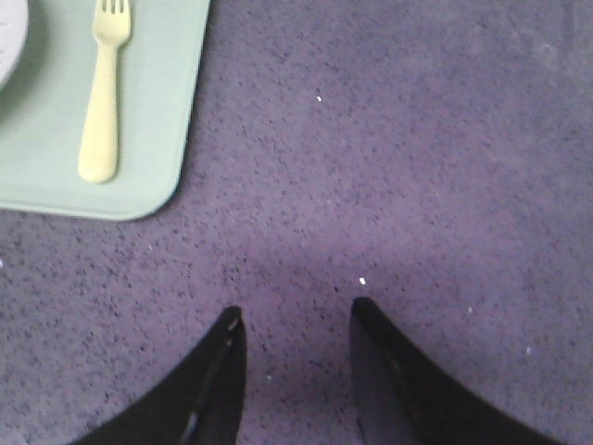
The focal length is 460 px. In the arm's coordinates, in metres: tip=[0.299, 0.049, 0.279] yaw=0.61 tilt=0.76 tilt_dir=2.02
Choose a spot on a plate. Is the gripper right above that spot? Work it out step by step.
Plate: pixel (15, 42)
Where the gripper would land: (264, 372)
Gap right in the picture ≈ -0.163 m
Gap up in the picture ≈ 0.202 m
Picture right, in the arm's axes = (cos(yaw), sin(yaw)) = (cos(0.61), sin(0.61)) = (0.820, 0.573)
Picture up, in the arm's axes = (-sin(yaw), cos(yaw)) = (-0.573, 0.820)
Move = gap right × picture right + gap up × picture up = -0.163 × (0.820, 0.573) + 0.202 × (-0.573, 0.820) = (-0.249, 0.072) m
Goal = tip + move = (0.299, 0.049) + (-0.249, 0.072) = (0.050, 0.121) m
Distance to move = √((-0.249)² + 0.072²) = 0.259 m
Lined up (within 0.02 m)? 0.259 ≥ 0.02, so no
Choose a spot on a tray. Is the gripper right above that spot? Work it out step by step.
Tray: pixel (44, 97)
Where the gripper would land: (264, 372)
Gap right in the picture ≈ -0.148 m
Gap up in the picture ≈ 0.174 m
Picture right, in the arm's axes = (cos(yaw), sin(yaw)) = (cos(0.61), sin(0.61)) = (0.820, 0.573)
Picture up, in the arm's axes = (-sin(yaw), cos(yaw)) = (-0.573, 0.820)
Move = gap right × picture right + gap up × picture up = -0.148 × (0.820, 0.573) + 0.174 × (-0.573, 0.820) = (-0.221, 0.058) m
Goal = tip + move = (0.299, 0.049) + (-0.221, 0.058) = (0.078, 0.107) m
Distance to move = √((-0.221)² + 0.058²) = 0.228 m
Lined up (within 0.02 m)? 0.228 ≥ 0.02, so no
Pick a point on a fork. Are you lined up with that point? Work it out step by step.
Fork: pixel (112, 25)
Where the gripper would land: (264, 372)
Gap right in the picture ≈ -0.112 m
Gap up in the picture ≈ 0.239 m
Picture right, in the arm's axes = (cos(yaw), sin(yaw)) = (cos(0.61), sin(0.61)) = (0.820, 0.573)
Picture up, in the arm's axes = (-sin(yaw), cos(yaw)) = (-0.573, 0.820)
Move = gap right × picture right + gap up × picture up = -0.112 × (0.820, 0.573) + 0.239 × (-0.573, 0.820) = (-0.229, 0.132) m
Goal = tip + move = (0.299, 0.049) + (-0.229, 0.132) = (0.070, 0.181) m
Distance to move = √((-0.229)² + 0.132²) = 0.264 m
Lined up (within 0.02 m)? 0.264 ≥ 0.02, so no
